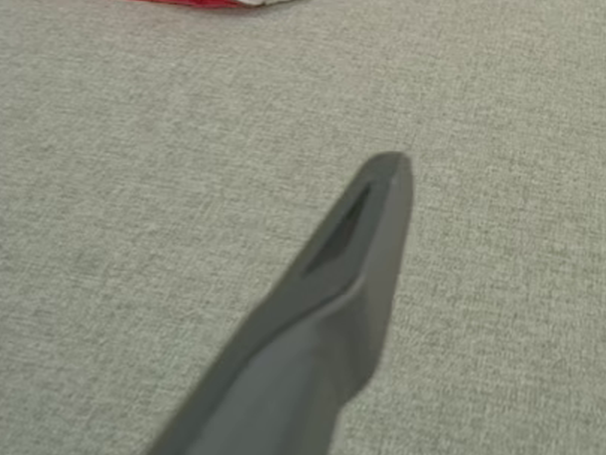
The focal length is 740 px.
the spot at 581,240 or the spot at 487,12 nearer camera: The spot at 581,240
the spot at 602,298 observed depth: 8 inches
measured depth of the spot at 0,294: 9 inches
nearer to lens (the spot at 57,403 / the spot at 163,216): The spot at 57,403
